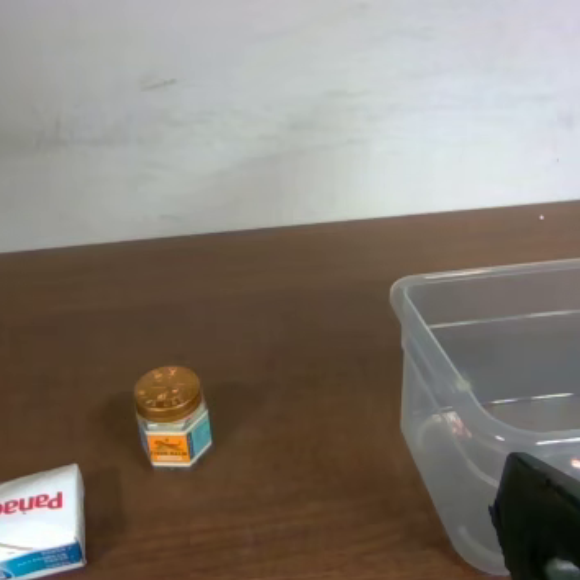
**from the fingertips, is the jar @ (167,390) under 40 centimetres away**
yes

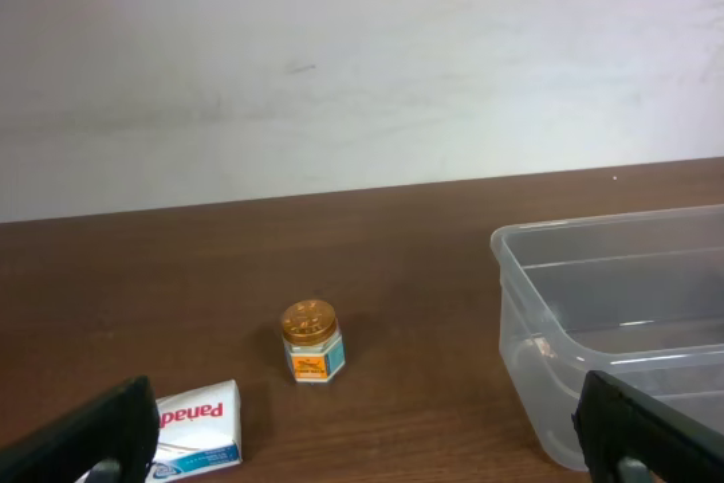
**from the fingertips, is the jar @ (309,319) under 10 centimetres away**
no

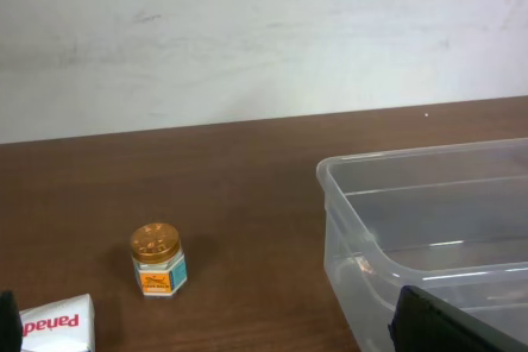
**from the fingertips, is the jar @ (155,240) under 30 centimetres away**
yes

